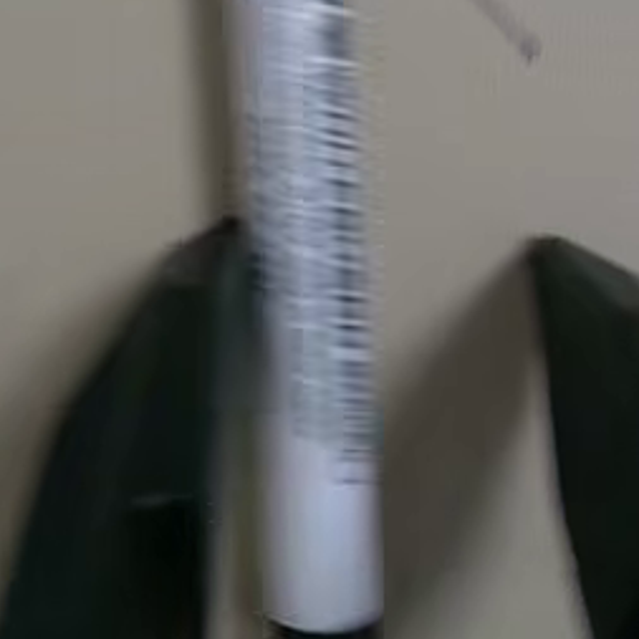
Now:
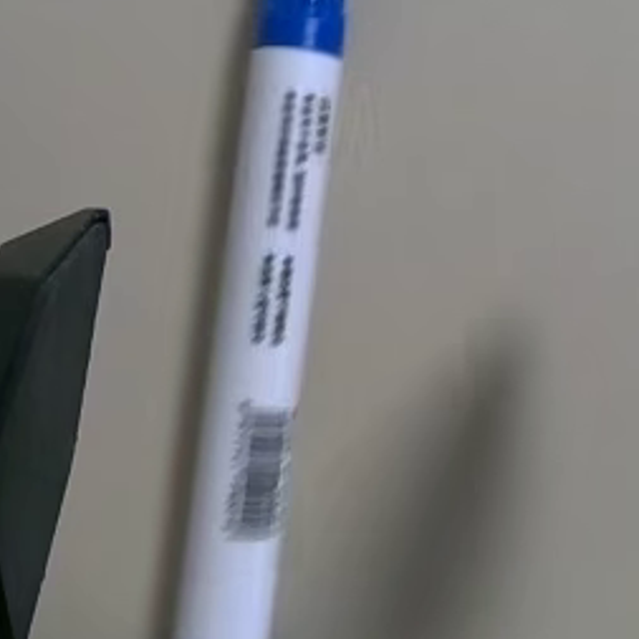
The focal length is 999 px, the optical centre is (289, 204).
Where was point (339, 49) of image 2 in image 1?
out of view
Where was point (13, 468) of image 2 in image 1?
on the gripper
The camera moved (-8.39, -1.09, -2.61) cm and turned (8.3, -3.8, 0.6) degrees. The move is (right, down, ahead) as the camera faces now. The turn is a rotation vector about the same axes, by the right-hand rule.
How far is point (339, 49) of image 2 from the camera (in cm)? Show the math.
Same point in image 1: out of view, so can't triangulate
Depth by eye ~ 15.0 cm
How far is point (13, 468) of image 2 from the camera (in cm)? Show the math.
Same point in image 1: it moves with the camera, so can't triangulate
Depth by eye ~ 8.5 cm
